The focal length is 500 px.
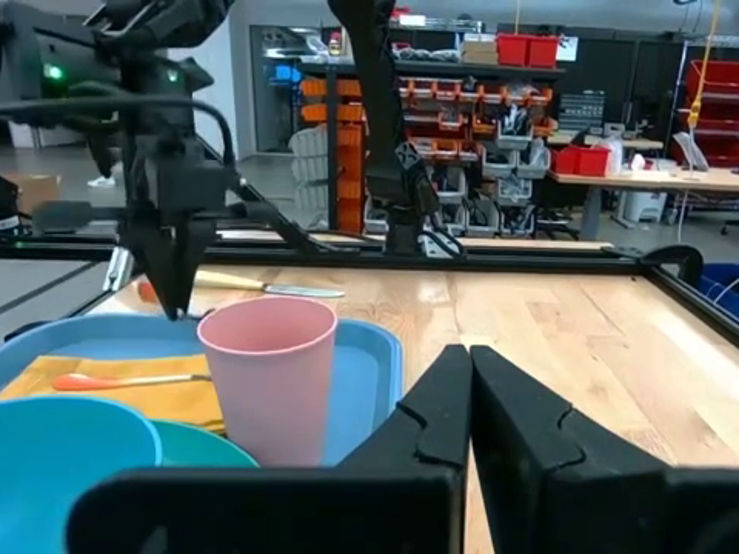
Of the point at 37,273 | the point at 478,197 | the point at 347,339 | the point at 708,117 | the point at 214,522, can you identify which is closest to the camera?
the point at 214,522

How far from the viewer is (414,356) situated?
1.546 feet

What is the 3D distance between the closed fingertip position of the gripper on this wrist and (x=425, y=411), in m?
0.038

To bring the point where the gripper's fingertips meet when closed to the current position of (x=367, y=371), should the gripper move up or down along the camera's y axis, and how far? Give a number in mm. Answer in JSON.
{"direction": "down", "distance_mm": 65}

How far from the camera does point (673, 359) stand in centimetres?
45.5

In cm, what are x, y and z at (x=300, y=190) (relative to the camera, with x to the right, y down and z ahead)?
(-34.2, -44.4, 258.9)

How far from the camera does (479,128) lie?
2.009m

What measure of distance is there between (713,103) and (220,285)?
3979 mm

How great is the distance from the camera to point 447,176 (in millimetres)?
2110

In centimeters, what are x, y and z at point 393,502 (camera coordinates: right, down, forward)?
(0.2, 1.5, 3.4)

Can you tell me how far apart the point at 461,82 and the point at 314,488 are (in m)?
2.137

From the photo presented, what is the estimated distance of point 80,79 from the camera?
0.350 m

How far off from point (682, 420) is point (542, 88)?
1864mm

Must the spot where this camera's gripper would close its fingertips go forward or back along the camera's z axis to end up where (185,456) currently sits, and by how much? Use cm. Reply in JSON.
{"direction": "forward", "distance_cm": 20.2}

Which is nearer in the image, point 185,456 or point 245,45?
point 185,456

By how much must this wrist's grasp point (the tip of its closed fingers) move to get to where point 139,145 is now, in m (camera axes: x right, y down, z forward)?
(-0.180, -0.111, 0.255)

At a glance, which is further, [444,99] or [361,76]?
[444,99]

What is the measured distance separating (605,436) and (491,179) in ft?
7.024

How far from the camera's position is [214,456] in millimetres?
302

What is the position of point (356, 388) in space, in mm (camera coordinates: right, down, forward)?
(-10, 93, 418)

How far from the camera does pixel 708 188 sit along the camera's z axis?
197.2 cm

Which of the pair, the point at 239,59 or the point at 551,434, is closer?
the point at 551,434

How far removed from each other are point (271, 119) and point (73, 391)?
175.21 inches

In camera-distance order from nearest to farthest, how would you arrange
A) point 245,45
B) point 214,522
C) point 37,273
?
point 214,522 → point 37,273 → point 245,45

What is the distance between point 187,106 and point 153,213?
8.0 cm

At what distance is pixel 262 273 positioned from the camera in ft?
2.220

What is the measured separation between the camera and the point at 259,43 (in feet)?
14.245
